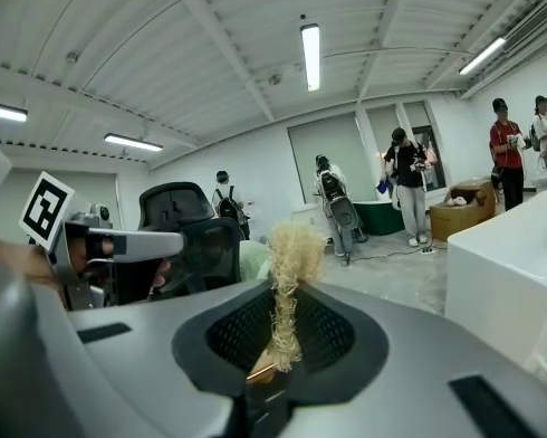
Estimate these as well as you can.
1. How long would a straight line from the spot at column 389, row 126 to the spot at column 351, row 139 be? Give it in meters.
Approx. 0.94 m
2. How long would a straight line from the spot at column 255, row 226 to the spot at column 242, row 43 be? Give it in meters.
Approx. 3.11 m
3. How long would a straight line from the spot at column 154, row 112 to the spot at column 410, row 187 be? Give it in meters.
Approx. 3.95 m
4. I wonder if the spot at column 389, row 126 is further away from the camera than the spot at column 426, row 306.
Yes
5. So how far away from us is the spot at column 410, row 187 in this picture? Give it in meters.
Approx. 1.75 m
